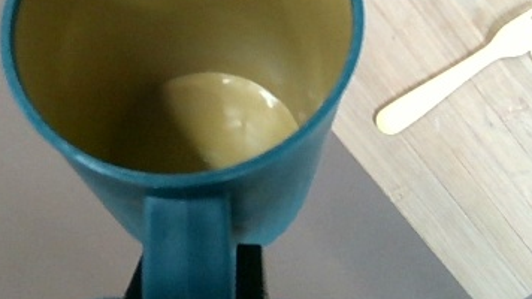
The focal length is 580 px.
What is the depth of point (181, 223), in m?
0.112
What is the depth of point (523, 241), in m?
0.484
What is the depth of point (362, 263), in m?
0.508
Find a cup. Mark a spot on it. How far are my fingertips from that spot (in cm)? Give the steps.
Where the fingertips would meet: pixel (203, 298), depth: about 16.4 cm
Cup: pixel (183, 21), depth: about 18.3 cm
Forward = object depth - fingertip depth = 18.3 - 16.4 = 1.9 cm
Right of the fingertips: about -0.7 cm
Down from the fingertips: about -8.1 cm
Straight-line distance = sqrt(forward^2 + right^2 + down^2) = sqrt(1.9^2 + (-0.7)^2 + (-8.1)^2) = 8.3 cm
